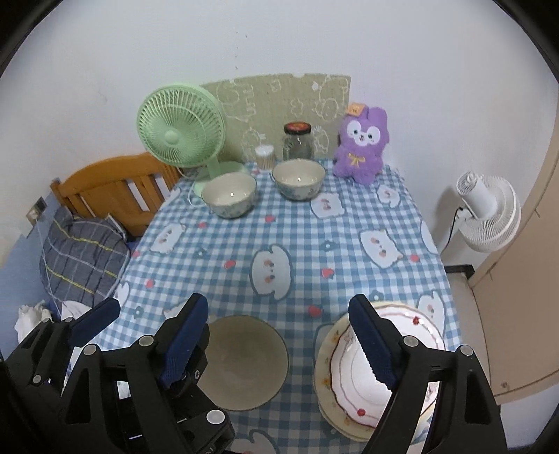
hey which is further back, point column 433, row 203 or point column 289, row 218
Point column 433, row 203
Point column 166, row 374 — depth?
61mm
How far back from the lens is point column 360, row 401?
207mm
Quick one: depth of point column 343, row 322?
280mm
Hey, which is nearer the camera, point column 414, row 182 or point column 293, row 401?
Point column 293, row 401
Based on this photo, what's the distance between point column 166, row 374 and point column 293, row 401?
265mm
